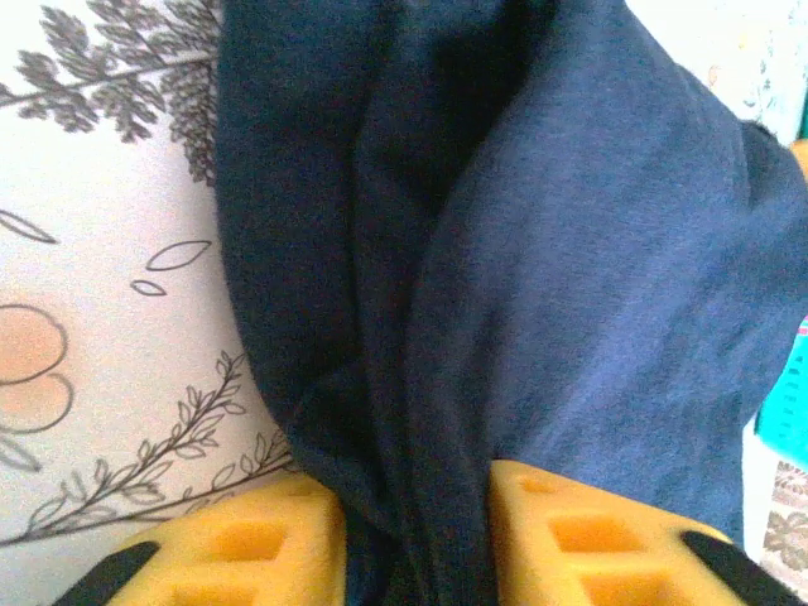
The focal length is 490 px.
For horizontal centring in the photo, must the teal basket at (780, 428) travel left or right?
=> left
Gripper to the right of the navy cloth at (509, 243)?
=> No
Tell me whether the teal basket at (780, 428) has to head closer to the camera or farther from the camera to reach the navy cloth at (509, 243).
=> closer
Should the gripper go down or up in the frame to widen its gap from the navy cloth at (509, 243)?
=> down
